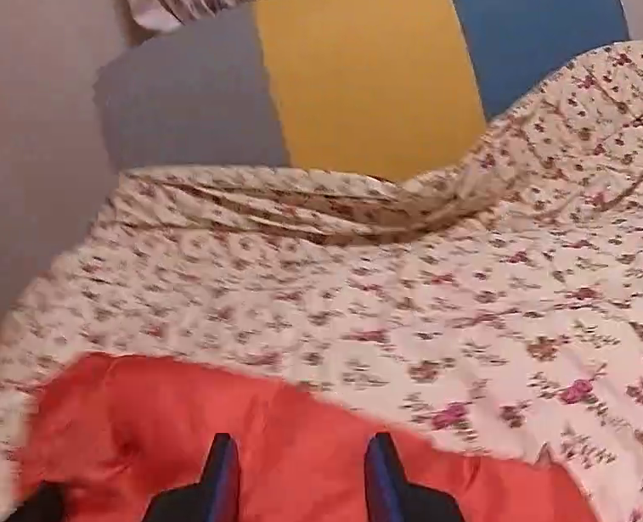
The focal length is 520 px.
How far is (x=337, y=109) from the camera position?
0.972 meters

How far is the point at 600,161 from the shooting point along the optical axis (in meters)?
0.895

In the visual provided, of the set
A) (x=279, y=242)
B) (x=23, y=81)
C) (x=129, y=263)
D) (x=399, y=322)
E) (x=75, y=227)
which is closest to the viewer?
(x=399, y=322)

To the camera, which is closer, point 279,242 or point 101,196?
point 279,242

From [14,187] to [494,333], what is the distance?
154.8 cm

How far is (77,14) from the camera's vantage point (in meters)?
1.194

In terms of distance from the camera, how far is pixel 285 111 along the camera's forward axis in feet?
3.234

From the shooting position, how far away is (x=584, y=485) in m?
0.284

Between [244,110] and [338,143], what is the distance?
19.6 centimetres

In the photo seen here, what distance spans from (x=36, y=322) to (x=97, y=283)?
13.1 centimetres

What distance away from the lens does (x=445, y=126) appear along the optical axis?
957mm

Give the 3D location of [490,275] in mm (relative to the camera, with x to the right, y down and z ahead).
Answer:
(211, 15, 630)

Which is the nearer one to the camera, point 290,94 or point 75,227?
point 290,94

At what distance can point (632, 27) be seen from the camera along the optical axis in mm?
1100

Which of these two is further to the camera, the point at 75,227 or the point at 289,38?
the point at 75,227

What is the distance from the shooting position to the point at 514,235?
0.717m

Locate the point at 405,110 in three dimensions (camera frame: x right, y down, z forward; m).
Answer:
(0.160, -0.287, 0.959)

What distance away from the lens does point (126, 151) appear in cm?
104.9

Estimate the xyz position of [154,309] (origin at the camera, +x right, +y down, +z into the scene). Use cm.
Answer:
(-25.1, 7.0, 75.5)

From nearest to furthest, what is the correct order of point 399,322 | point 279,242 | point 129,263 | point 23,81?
point 399,322
point 129,263
point 279,242
point 23,81

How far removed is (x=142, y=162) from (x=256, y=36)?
0.352 metres

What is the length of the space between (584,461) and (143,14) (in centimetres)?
122.9

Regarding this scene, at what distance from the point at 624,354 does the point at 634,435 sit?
8.7 centimetres
